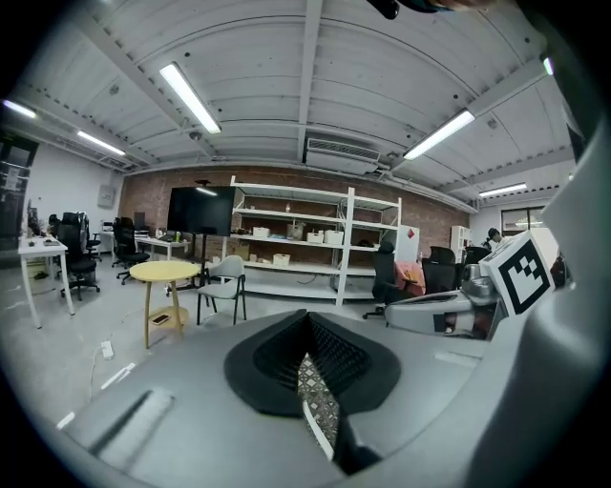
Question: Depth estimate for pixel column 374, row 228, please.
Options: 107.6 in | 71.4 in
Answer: 107.6 in

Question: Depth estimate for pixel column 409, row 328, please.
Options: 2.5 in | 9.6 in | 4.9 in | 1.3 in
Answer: 4.9 in

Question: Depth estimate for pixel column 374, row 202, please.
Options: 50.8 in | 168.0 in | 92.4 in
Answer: 92.4 in

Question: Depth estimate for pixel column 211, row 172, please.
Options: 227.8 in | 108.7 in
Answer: 108.7 in

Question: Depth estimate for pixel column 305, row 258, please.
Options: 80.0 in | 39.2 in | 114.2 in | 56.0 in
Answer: 114.2 in

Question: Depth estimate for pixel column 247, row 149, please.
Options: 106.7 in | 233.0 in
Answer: 106.7 in

